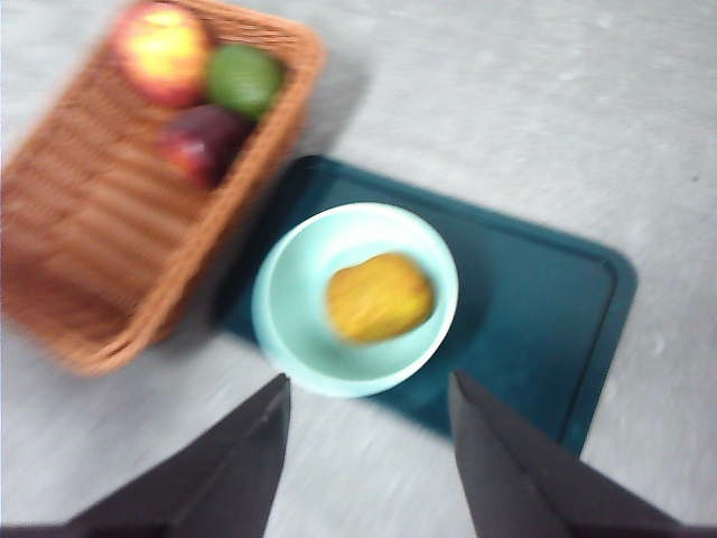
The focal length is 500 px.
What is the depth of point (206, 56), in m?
0.400
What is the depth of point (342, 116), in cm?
42.4
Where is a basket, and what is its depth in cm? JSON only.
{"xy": [123, 224], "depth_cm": 41.1}
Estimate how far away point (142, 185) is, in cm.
42.1
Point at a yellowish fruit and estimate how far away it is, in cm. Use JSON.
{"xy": [244, 81], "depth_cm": 37.0}
